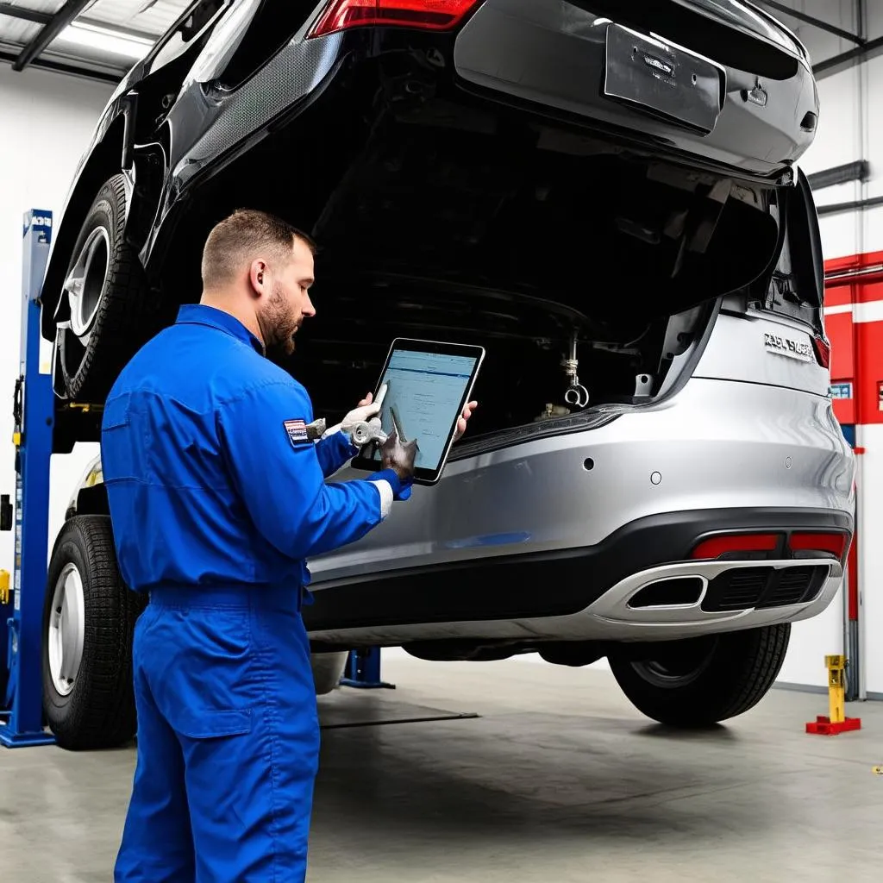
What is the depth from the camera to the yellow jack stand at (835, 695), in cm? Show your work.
Opposite edges: (833, 654), (833, 735)
Real span parallel to the image plane ≈ 39.8 cm
Span in pixels = 735 - 654 = 81 px
Focal length ≈ 1090 px
Depth = focal length × real span / span in pixels = 1090 × 39.8 / 81 = 535.6 cm
